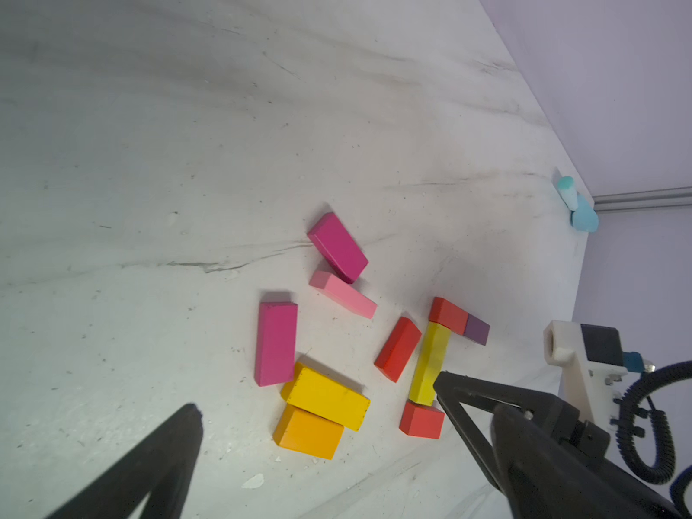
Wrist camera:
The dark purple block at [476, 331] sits 0.401 m from the camera.
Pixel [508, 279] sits 0.471 m from the camera.
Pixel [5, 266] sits 0.163 m from the camera.
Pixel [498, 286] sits 0.455 m from the camera.
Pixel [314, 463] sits 0.278 m from the camera.
